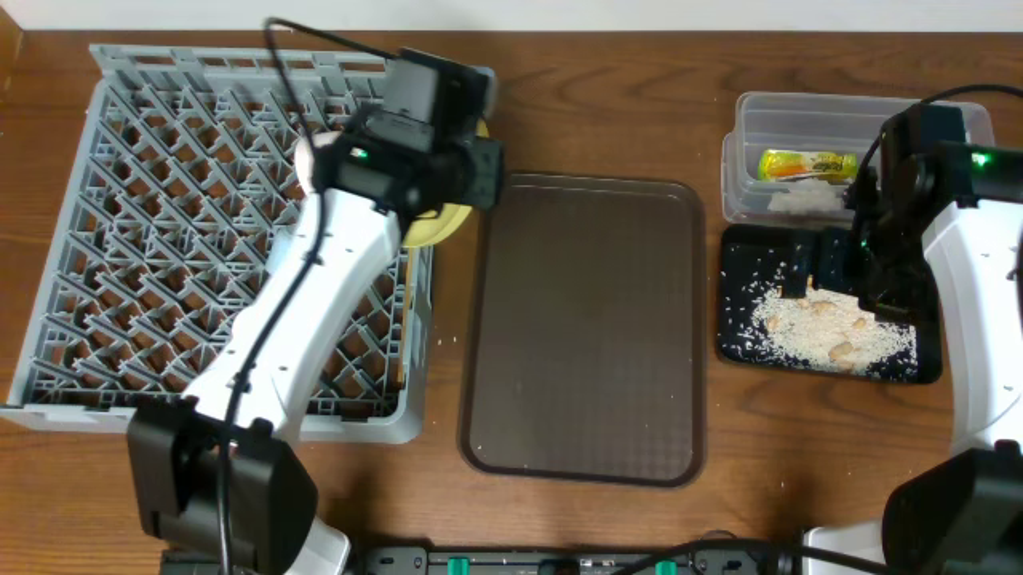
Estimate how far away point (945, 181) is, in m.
0.50
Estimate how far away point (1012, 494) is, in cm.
39.9
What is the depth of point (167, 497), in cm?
43.6
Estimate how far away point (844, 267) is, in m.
0.67
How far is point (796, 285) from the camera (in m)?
0.70
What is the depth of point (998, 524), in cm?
41.2
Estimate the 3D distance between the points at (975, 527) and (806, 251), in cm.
33.6
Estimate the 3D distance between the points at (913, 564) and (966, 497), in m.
0.07
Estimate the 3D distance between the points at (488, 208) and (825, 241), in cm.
31.8
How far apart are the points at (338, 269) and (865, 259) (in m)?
0.45
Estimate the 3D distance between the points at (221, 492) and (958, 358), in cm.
48.1
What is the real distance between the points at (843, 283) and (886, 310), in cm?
4.8
